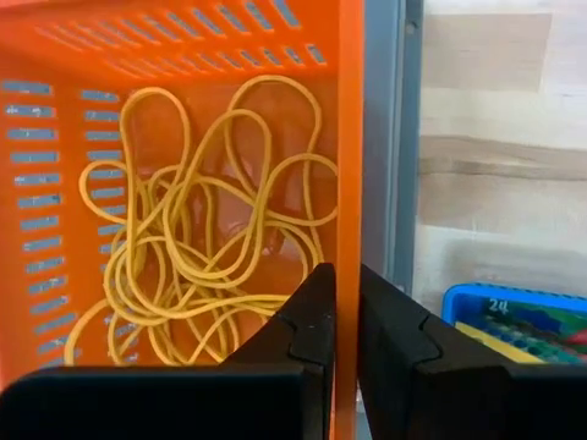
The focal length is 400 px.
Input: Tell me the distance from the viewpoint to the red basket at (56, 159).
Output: 160 millimeters
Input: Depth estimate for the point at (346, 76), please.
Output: 74 millimeters
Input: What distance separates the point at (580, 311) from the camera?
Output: 200 millimeters
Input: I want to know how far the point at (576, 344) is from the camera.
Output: 203 millimeters
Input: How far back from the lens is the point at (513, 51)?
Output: 229 millimeters
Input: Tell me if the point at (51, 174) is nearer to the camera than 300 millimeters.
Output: yes
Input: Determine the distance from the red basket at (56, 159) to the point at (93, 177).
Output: 18 millimeters
